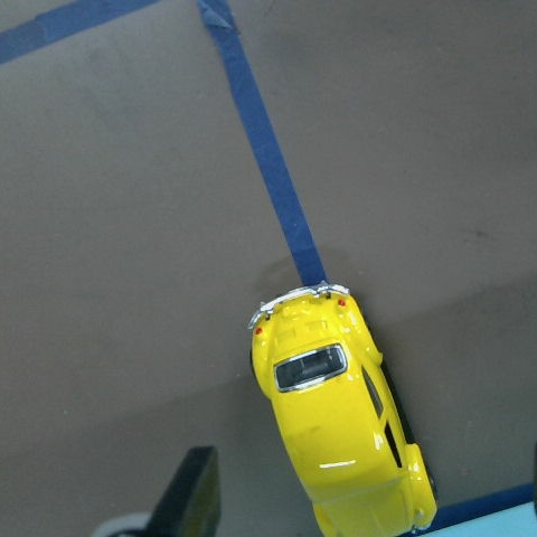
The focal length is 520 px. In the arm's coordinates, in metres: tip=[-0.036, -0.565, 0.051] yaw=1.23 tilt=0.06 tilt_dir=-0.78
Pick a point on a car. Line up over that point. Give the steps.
Car: at (338, 420)
Going straight down, the gripper lands at: (370, 425)
Gap right in the picture ≈ -0.010 m
Gap up in the picture ≈ 0.002 m
Picture right, in the arm's axes = (cos(yaw), sin(yaw)) = (cos(1.23), sin(1.23)) = (0.334, 0.942)
Picture up, in the arm's axes = (-sin(yaw), cos(yaw)) = (-0.942, 0.334)
Move = gap right · picture right + gap up · picture up = -0.010 · (0.334, 0.942) + 0.002 · (-0.942, 0.334) = (-0.005, -0.009) m
Target = tip + move = (-0.036, -0.565) + (-0.005, -0.009) = (-0.041, -0.574) m
Distance to move = √((-0.005)² + (-0.009)²) = 0.010 m
Lined up before the move (within 0.02 m)? 0.010 < 0.02, so yes
